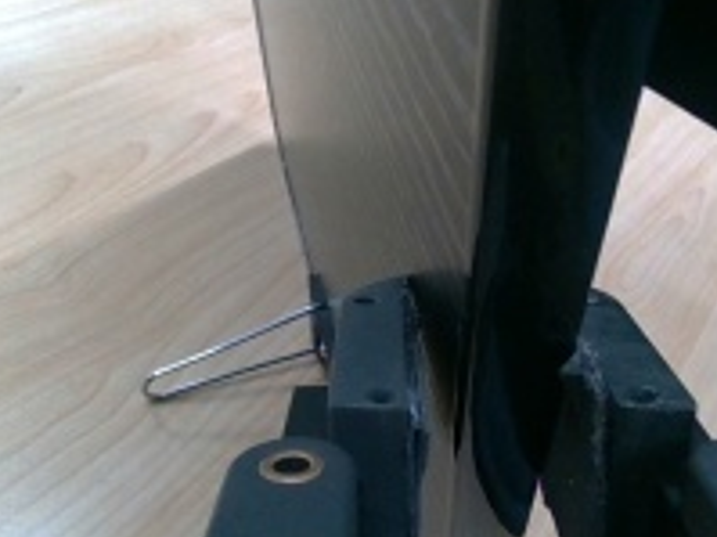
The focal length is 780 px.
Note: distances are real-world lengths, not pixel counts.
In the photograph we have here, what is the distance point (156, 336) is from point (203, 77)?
7.49 inches

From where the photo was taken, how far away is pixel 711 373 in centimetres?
38.7

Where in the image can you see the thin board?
(390, 120)

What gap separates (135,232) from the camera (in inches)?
13.45

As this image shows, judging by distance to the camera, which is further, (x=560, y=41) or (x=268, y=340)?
(x=268, y=340)

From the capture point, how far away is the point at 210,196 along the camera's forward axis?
37.2 cm

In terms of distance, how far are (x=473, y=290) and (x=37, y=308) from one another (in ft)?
0.83

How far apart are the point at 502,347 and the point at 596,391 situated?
0.036 ft

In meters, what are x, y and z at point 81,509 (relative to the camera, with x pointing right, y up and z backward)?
(-0.088, -0.077, -0.246)

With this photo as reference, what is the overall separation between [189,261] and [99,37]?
172mm

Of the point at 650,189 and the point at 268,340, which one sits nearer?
the point at 268,340

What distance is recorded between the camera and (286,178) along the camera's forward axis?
1.301 feet

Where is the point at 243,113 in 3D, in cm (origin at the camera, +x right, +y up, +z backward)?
(-6.1, 8.2, -42.9)

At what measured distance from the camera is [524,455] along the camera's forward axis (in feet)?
0.31

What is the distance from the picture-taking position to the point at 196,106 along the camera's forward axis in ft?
1.38

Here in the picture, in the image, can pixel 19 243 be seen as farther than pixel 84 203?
No

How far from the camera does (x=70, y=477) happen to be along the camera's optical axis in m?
0.25

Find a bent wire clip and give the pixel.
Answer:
(228,358)

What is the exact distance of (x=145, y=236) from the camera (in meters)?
0.34
